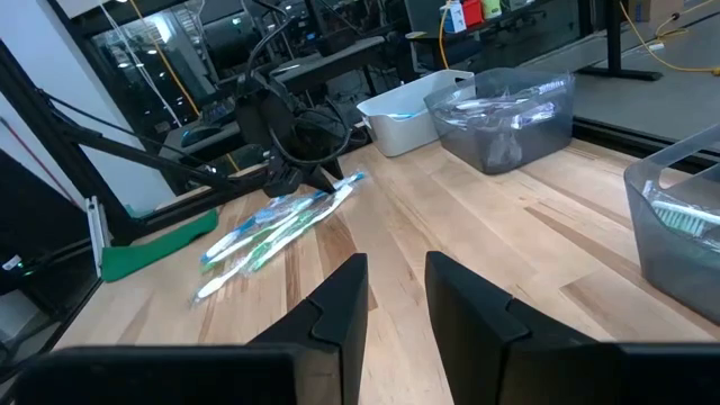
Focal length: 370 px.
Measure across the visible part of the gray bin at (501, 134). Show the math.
Physical size ≈ 19.9 cm
Edges: (441, 143), (572, 90)
Apparent size = sqrt((572 - 441)^2 + (143 - 90)^2) = 141 px
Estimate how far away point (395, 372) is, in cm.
26.6
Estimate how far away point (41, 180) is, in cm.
274.8
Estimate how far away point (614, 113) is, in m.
2.39
